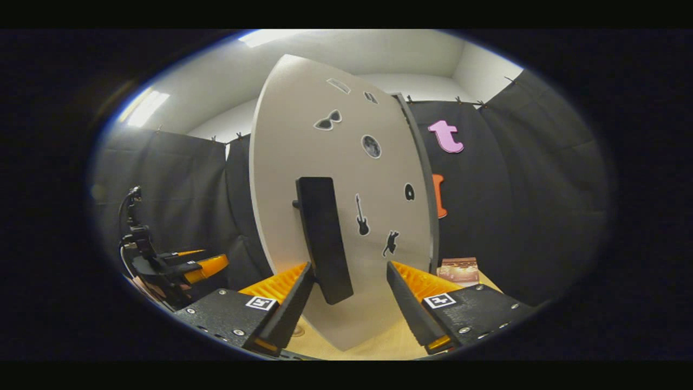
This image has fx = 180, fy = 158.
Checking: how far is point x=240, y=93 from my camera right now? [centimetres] approx. 156.8 cm
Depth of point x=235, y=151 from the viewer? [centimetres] approx. 114.9 cm
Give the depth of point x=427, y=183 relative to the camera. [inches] approx. 15.6 in
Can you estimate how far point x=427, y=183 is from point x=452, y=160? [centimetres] approx. 70.9 cm
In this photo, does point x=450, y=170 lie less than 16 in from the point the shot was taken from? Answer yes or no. no
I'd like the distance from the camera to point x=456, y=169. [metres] approx. 0.886 m
